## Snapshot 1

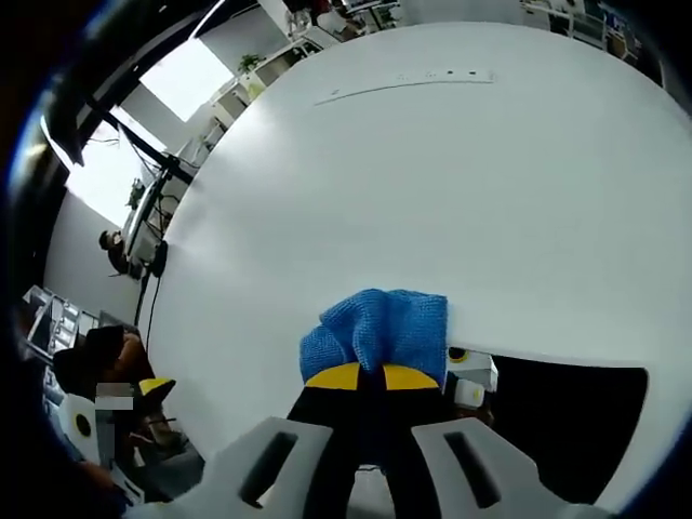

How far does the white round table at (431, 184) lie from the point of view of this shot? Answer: 17.3 centimeters
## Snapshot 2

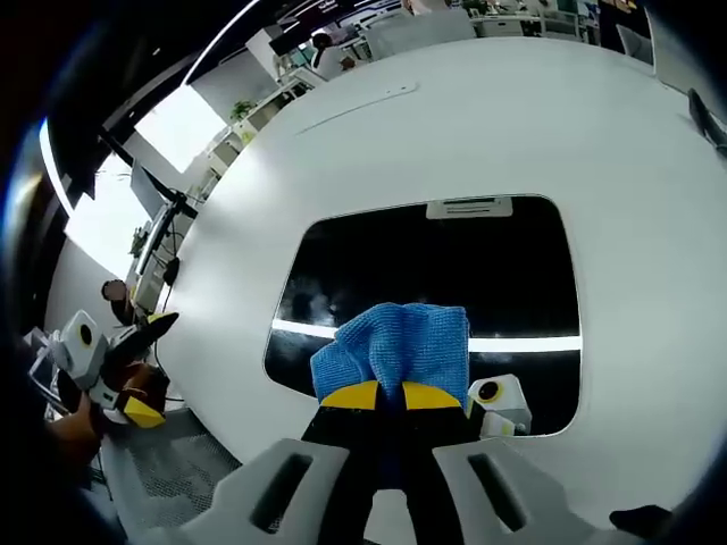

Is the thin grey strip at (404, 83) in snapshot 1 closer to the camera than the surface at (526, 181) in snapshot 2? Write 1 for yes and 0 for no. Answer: 0
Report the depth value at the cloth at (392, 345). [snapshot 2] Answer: 11.2 centimeters
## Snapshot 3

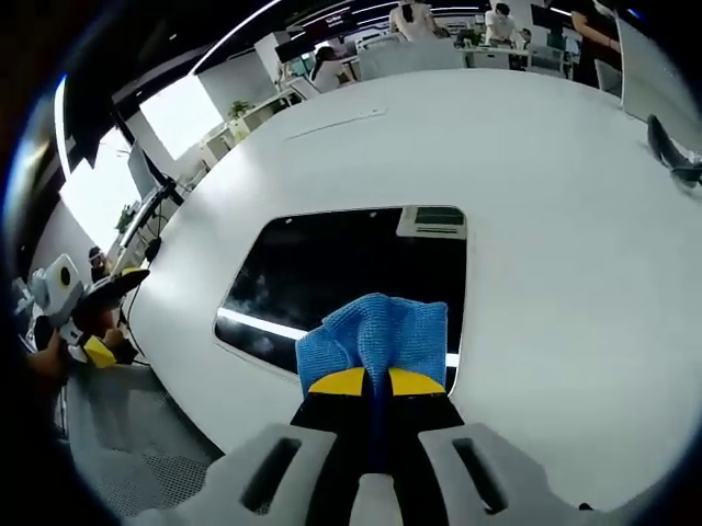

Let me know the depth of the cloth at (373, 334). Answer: 11.3 centimeters
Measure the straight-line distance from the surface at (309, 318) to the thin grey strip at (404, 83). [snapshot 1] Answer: 34.0 centimeters
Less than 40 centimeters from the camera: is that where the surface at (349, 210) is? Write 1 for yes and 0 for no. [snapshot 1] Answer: 1
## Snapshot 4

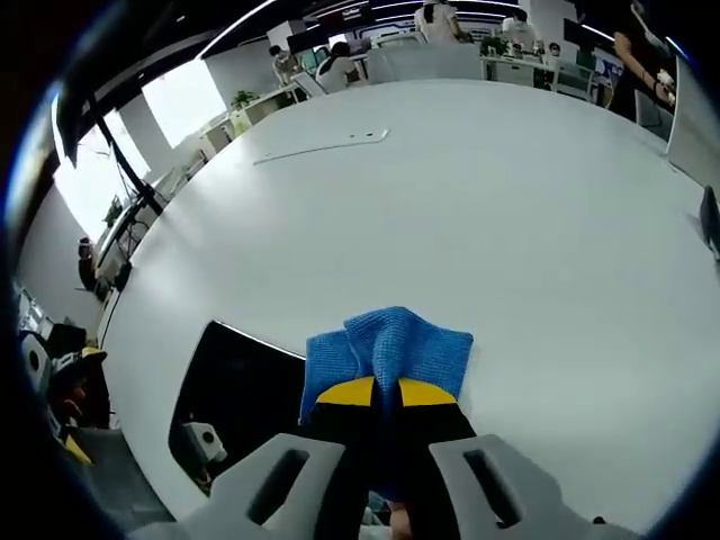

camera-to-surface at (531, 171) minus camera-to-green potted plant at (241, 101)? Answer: -273.0 centimeters
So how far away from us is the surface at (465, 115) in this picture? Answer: 35.1 centimeters
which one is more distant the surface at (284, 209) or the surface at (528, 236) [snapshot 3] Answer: The surface at (284, 209)
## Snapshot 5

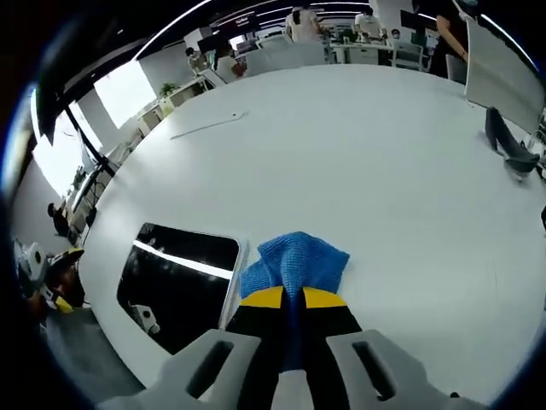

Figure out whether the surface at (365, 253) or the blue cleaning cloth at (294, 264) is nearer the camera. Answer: The blue cleaning cloth at (294, 264)
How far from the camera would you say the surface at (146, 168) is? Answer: 41.9 centimeters
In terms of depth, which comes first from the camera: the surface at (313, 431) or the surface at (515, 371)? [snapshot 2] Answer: The surface at (313, 431)
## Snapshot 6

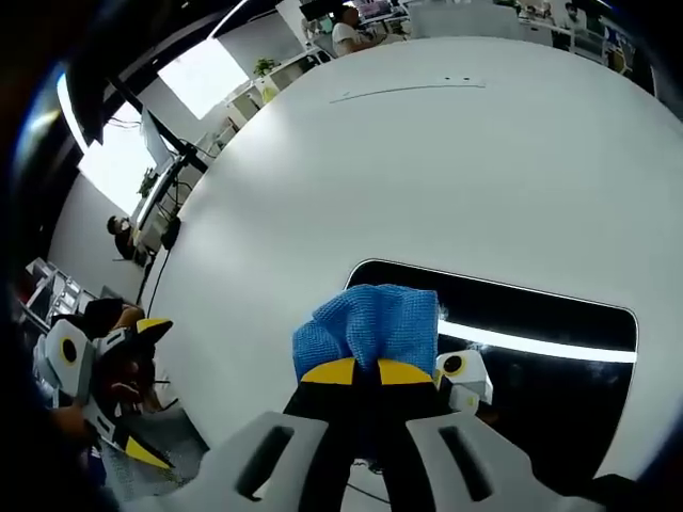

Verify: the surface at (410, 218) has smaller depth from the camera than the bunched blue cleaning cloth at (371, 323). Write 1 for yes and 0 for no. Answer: 0
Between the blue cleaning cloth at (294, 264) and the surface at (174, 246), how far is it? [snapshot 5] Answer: 17.9 centimeters
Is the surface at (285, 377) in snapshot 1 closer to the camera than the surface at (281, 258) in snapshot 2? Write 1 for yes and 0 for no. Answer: 1
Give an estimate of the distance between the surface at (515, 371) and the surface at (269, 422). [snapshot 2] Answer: 19.0 centimeters
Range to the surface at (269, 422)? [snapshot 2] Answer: 15.9 centimeters
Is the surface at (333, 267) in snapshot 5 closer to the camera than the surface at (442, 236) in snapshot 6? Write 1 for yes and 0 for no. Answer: 1
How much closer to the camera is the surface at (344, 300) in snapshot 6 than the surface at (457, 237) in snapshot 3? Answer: 4.9 centimeters
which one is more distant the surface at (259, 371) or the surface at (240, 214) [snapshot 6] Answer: The surface at (240, 214)
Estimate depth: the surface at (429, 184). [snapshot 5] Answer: 17.5 centimeters
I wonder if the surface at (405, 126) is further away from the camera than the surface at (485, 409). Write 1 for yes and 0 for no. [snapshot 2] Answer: 1
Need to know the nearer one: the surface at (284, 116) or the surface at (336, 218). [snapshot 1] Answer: The surface at (336, 218)
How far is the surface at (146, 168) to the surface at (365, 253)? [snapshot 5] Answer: 58.3 centimeters
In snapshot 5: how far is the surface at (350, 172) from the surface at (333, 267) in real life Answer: 13.3 centimeters
